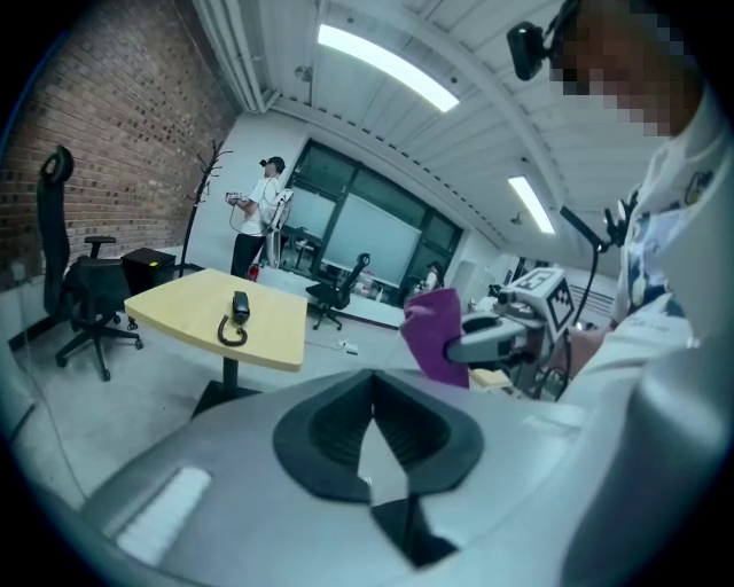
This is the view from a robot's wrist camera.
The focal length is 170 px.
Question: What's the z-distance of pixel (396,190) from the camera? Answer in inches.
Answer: 117.5 in

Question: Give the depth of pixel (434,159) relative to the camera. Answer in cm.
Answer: 218.7 cm

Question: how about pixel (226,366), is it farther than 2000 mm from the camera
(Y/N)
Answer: N

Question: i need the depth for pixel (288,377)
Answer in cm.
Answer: 131.4 cm

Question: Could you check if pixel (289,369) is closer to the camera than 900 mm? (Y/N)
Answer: Y

